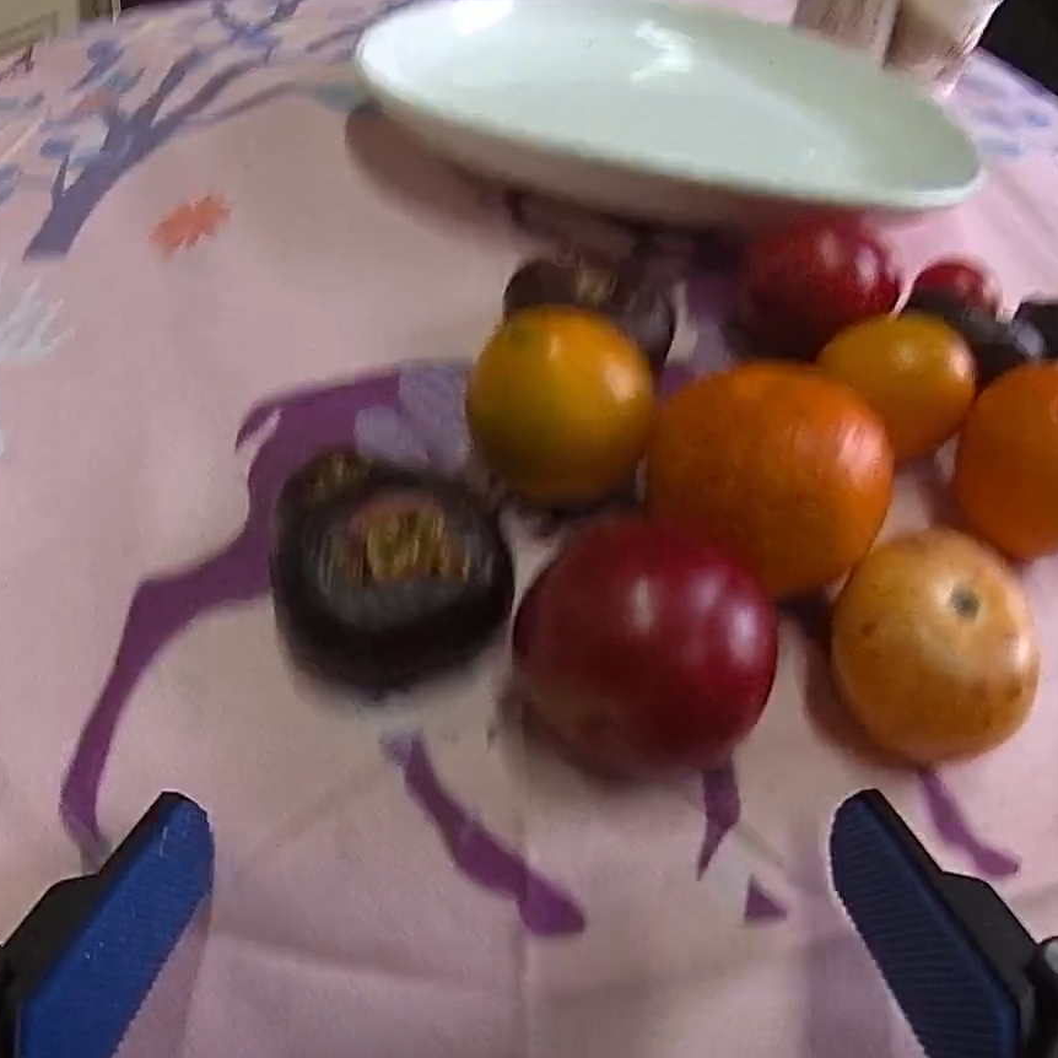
Query: Two claims: the red apple is to the left of the dark round fruit seen at <392, 568>, or the red apple is to the right of the dark round fruit seen at <392, 568>, from the camera's view. Which direction appears in the true claim: right or left?
Result: right
Query: To get the dark round fruit seen at <392, 568> sliding toward the red apple, which side of it do I hit, right or left, camera view?
Result: left
